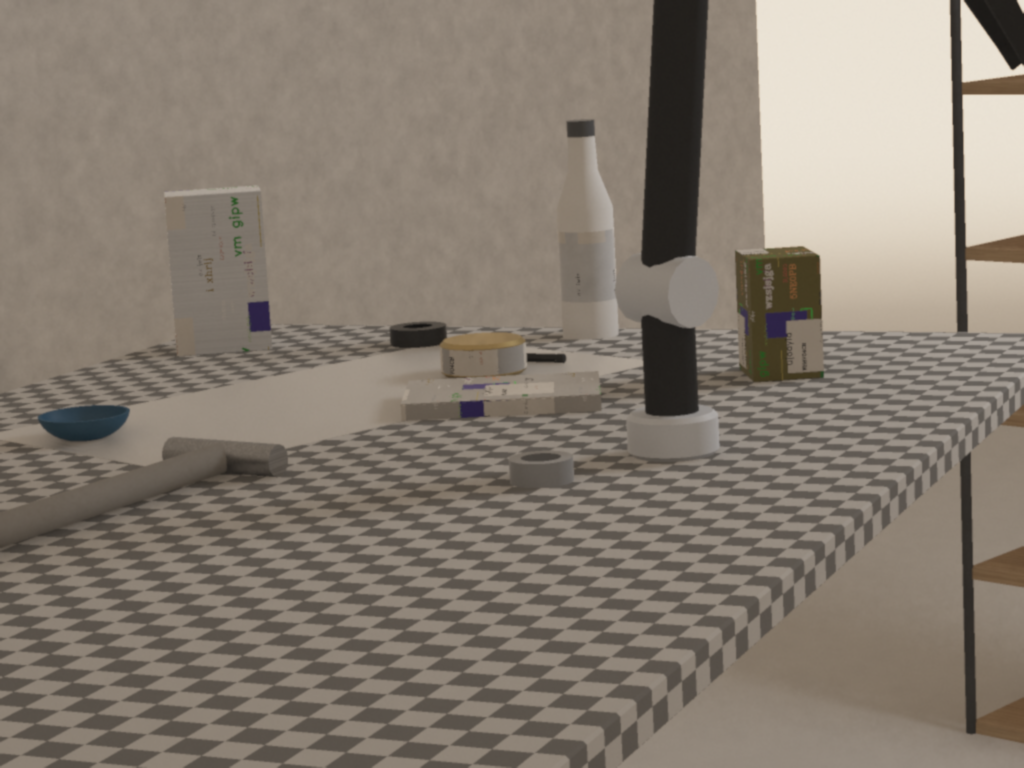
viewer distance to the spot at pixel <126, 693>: 4.6 feet
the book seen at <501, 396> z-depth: 7.2 feet
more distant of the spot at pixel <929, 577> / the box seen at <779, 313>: The spot at pixel <929, 577>
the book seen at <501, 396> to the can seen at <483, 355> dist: 0.6 feet
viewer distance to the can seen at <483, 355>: 7.7 feet
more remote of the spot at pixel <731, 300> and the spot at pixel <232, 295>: The spot at pixel <731, 300>
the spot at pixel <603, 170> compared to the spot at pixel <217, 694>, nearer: The spot at pixel <217, 694>
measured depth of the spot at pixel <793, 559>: 5.3 feet
